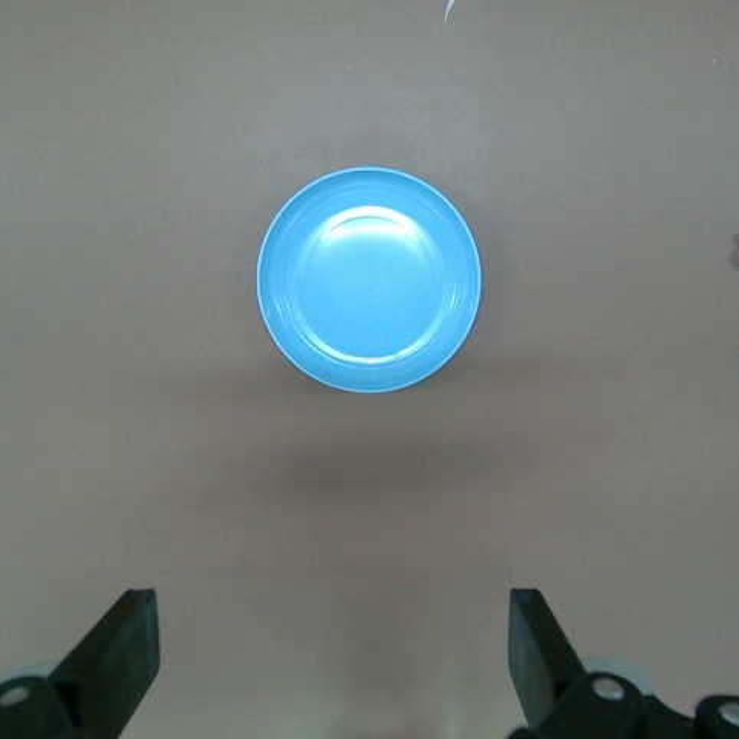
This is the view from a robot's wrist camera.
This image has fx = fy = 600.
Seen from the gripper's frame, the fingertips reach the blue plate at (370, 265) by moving 0.7 cm to the right, 12.8 cm up and 38.3 cm forward.
